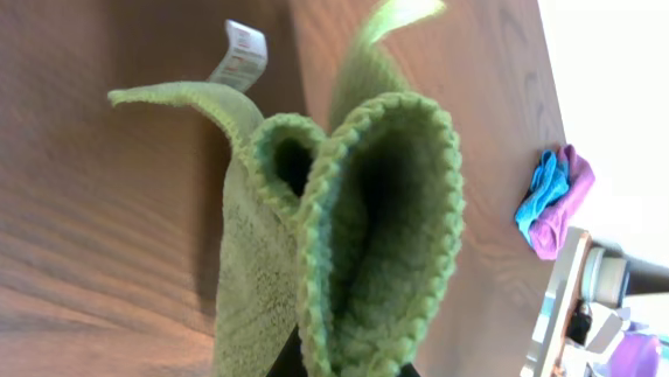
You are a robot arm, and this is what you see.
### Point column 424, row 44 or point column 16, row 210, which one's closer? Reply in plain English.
Point column 16, row 210 is nearer the lens.

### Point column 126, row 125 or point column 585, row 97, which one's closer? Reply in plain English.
Point column 126, row 125 is nearer the lens.

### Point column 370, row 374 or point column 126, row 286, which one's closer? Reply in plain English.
Point column 370, row 374 is nearer the lens.

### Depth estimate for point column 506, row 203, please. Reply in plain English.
22.3 inches.

